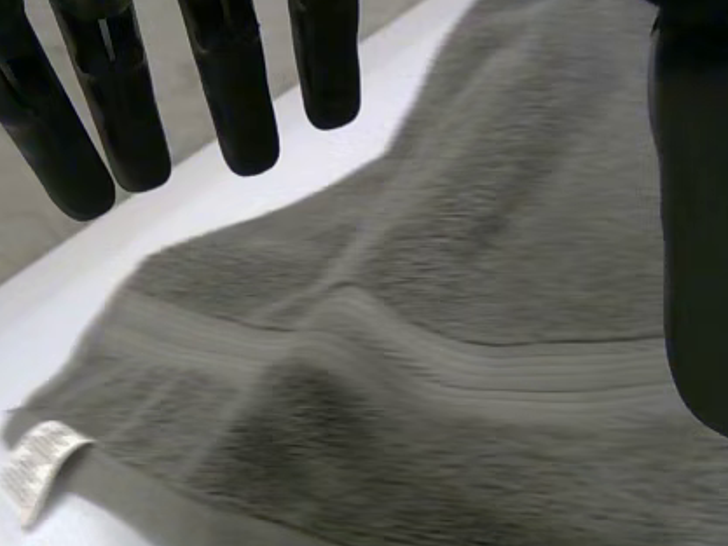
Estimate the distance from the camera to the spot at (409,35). Maybe 0.839m.
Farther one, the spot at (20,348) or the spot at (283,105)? Farther: the spot at (283,105)
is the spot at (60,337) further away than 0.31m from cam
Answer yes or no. yes
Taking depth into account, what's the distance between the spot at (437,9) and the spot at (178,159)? roughly 0.390m
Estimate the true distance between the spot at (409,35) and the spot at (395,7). About 0.111m, straight-line.
